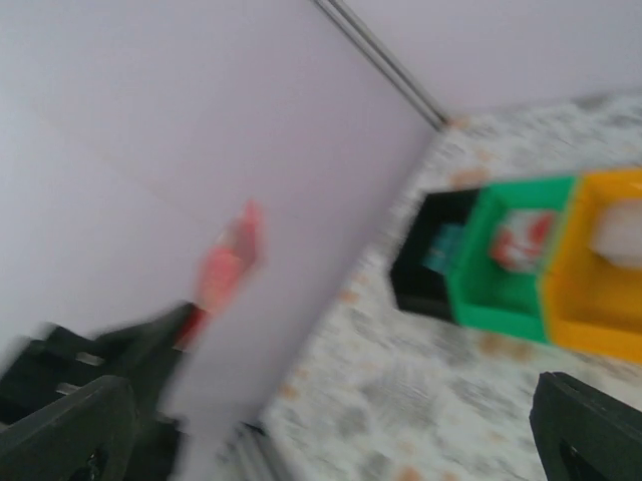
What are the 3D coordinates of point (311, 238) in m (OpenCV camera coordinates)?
(-0.018, -0.003, 0.827)

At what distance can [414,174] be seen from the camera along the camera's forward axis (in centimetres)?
90.1

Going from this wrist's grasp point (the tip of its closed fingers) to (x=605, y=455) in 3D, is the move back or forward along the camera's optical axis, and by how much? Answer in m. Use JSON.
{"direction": "back", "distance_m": 0.023}

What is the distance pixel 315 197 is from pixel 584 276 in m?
0.49

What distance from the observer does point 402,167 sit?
88.7 cm

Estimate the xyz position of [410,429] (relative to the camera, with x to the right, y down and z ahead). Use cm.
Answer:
(11.4, 23.9, 54.0)

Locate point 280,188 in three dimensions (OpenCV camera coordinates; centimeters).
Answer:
(-7.3, -9.4, 78.5)

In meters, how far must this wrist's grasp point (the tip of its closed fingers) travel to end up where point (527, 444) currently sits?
0.42

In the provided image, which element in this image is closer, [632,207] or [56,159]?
[632,207]

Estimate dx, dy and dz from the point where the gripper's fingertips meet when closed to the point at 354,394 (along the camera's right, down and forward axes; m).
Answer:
(0.047, 0.199, 0.556)

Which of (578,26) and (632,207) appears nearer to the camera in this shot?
(632,207)

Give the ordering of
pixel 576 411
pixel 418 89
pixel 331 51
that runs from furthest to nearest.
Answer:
1. pixel 418 89
2. pixel 331 51
3. pixel 576 411

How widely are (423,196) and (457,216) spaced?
2.33 inches

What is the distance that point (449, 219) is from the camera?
661 millimetres

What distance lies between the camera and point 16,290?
634mm

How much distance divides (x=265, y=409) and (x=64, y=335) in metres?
0.69

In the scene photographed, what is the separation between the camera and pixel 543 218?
1.668 feet

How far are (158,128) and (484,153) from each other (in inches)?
21.19

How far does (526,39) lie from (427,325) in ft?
1.40

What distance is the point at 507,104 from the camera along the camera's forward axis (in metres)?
0.74

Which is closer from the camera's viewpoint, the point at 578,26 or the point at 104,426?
the point at 104,426

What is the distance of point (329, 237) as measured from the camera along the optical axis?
843 mm

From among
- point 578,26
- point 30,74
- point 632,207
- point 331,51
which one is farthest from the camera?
point 331,51

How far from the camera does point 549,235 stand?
489mm

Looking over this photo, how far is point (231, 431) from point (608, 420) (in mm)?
856

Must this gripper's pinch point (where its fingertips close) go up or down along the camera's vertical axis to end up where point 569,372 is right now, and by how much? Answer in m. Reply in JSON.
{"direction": "down", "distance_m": 0.100}

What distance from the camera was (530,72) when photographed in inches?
25.52
